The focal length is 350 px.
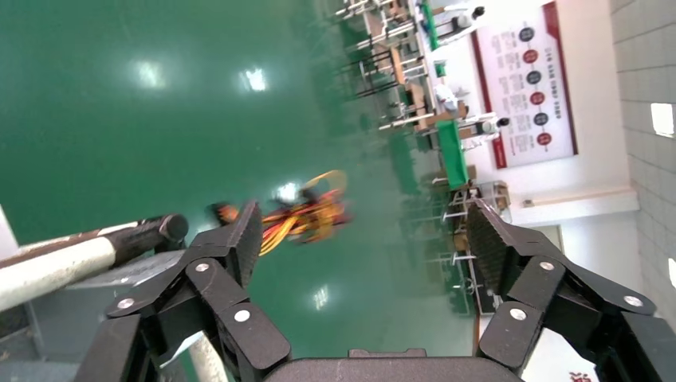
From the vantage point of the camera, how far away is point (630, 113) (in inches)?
189.24

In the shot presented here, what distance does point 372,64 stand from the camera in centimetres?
366.7

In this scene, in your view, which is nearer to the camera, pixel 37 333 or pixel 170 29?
pixel 37 333

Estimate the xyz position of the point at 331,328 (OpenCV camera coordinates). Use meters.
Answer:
(-0.059, 0.874, 2.271)

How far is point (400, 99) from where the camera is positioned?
4426 millimetres

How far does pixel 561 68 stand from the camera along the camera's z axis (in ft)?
17.187

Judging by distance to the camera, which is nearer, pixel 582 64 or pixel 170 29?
pixel 170 29

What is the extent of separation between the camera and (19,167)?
0.912 metres

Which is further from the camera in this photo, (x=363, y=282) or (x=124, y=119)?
(x=363, y=282)

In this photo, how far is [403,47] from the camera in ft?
12.402

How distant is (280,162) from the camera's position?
2.052 m

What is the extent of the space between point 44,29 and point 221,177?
2.544ft

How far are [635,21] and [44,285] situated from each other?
6192mm

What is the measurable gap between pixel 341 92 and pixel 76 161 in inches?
94.02

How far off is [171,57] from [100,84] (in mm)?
367

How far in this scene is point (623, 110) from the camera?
497.7 cm

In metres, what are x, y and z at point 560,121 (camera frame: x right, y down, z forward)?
(3.423, -1.150, 5.374)
